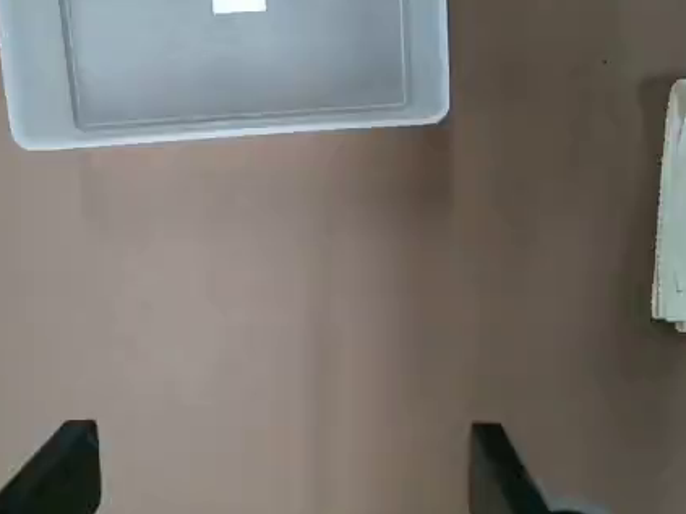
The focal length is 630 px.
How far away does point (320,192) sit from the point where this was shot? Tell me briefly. The estimated depth of point (320,192) from the camera is 0.570 m.
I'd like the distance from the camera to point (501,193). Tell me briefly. Point (501,193) has a depth from the camera of 0.580 m.
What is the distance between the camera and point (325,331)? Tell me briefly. Point (325,331) is at a depth of 0.597 m.
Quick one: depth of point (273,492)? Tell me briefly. The distance between the lens and point (273,492) is 0.627 m.
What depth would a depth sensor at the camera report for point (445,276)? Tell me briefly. The depth of point (445,276) is 0.593 m.
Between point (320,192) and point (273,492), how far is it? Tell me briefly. In the real scene, point (273,492) and point (320,192) are separated by 0.300 m, point to point.
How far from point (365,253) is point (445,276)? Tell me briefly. The segment joining point (445,276) and point (365,253) has a length of 0.078 m.
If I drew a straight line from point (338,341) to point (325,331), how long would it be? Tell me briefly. In the real scene, point (338,341) and point (325,331) are separated by 0.016 m, point to point.
